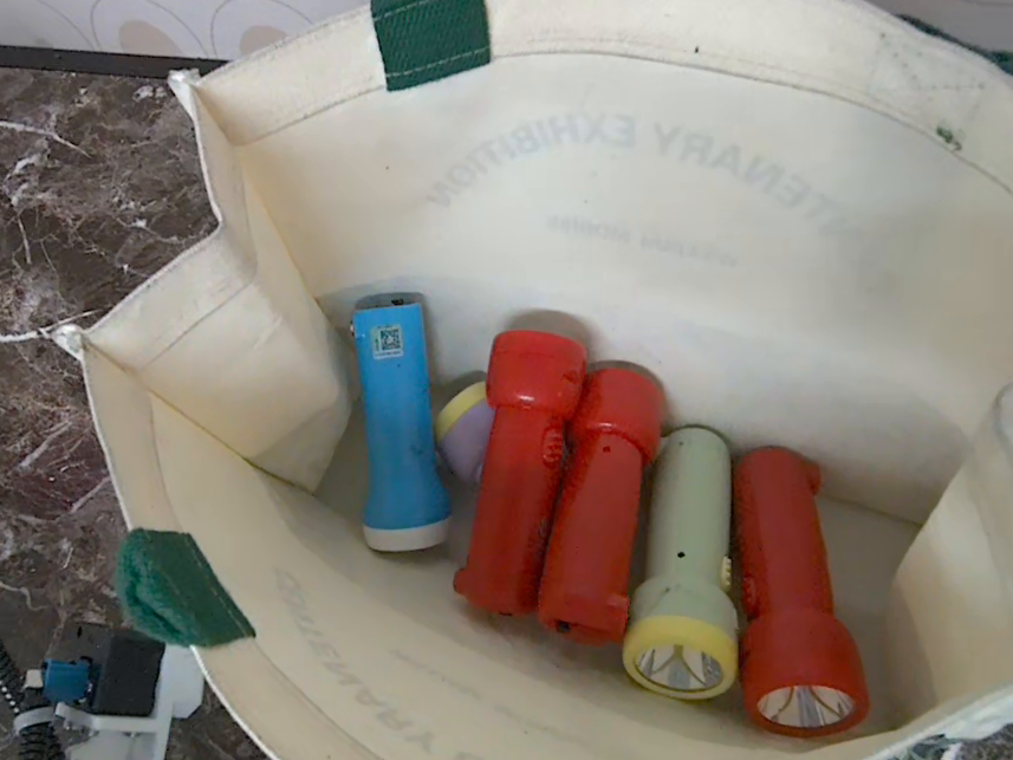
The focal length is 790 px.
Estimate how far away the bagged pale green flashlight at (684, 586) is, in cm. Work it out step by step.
True size: about 12.4 cm
Edges: (677, 698), (696, 426)
Size in the image = sqrt((696 - 677)^2 + (698 - 426)^2) = 273 px
Distance = focal length * true size / size in the image = 790 * 12.4 / 273 = 35.9 cm
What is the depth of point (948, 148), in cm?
23.0
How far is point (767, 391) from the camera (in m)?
0.361
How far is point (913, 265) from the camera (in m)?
0.271
